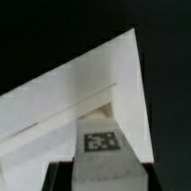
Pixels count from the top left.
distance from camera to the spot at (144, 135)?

About 4.9 in.

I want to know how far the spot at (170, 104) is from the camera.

About 6.0 in.

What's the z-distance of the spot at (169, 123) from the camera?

About 6.0 in.

